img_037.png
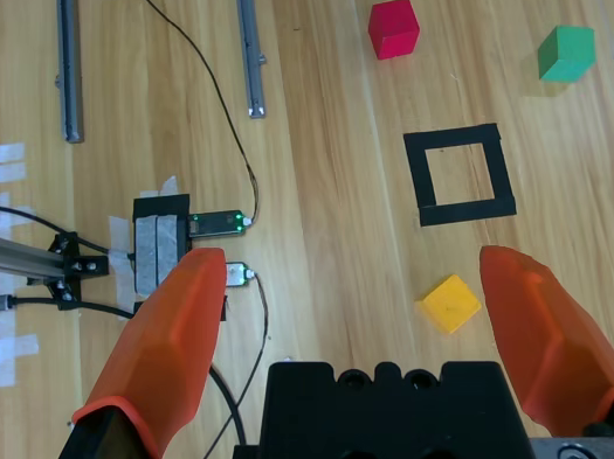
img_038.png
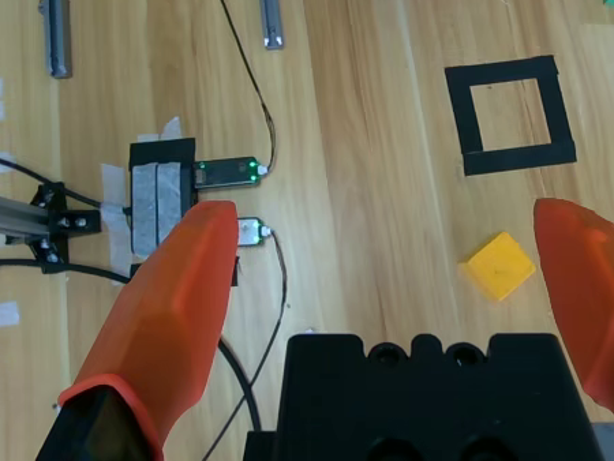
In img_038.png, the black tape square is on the right.
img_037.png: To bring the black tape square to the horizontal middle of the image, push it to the left.
